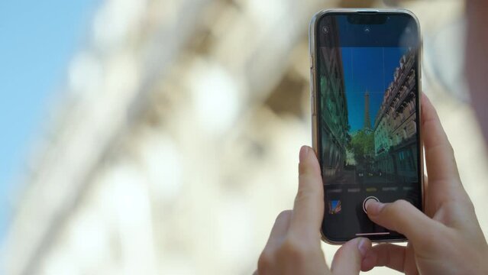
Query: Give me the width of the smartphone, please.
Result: 68 mm
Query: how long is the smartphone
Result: 144 mm
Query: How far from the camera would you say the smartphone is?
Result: 474 mm
